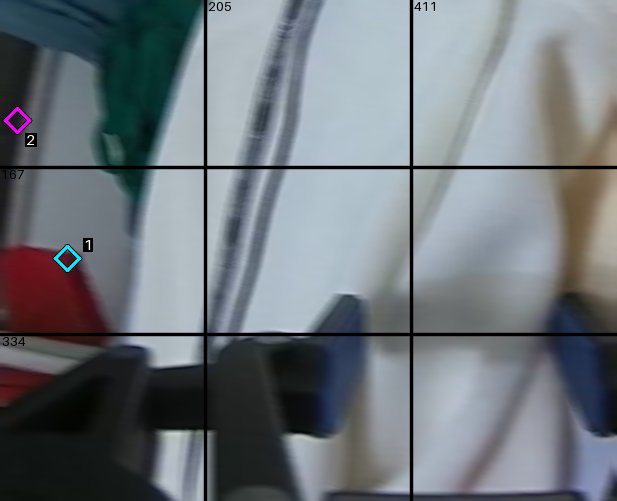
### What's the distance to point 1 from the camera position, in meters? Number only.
1.38

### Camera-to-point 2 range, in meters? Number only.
1.60

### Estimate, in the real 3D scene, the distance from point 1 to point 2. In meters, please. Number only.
0.47

